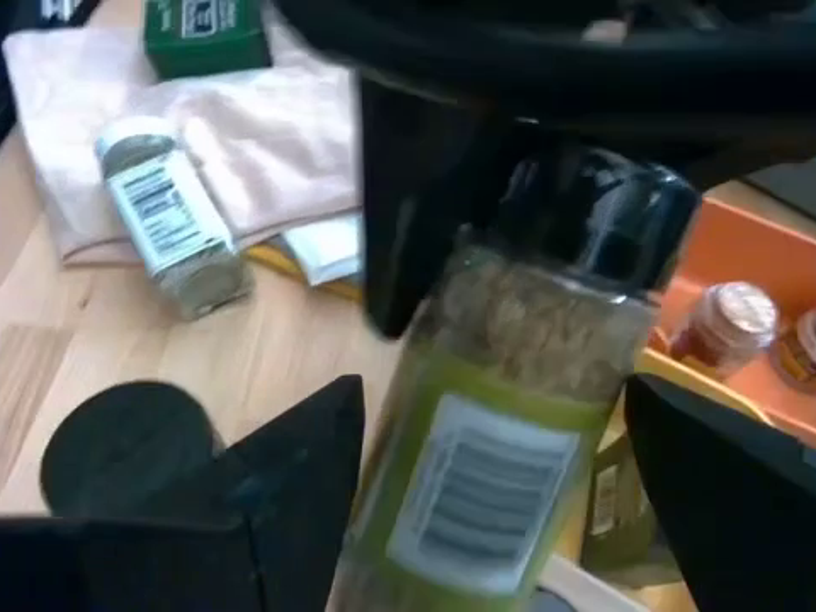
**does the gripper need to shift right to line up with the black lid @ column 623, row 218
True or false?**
True

